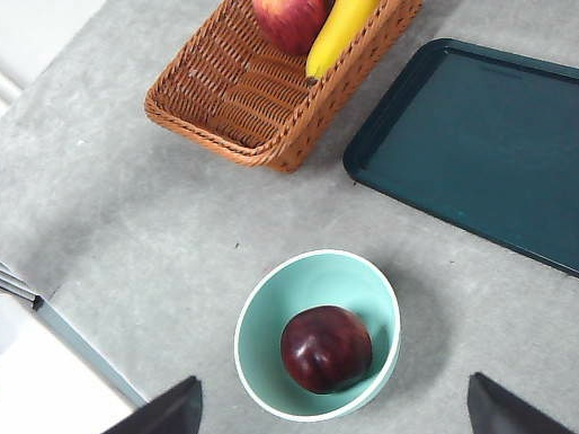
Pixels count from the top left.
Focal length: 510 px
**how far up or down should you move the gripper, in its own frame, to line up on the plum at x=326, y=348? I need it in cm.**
Down by 9.7 cm

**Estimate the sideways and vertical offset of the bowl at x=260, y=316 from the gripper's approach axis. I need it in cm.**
Left by 5.6 cm and down by 10.1 cm

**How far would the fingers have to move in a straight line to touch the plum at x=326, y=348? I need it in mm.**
211 mm

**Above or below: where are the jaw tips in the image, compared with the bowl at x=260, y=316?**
Below

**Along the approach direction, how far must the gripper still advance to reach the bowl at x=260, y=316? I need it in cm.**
24.2 cm

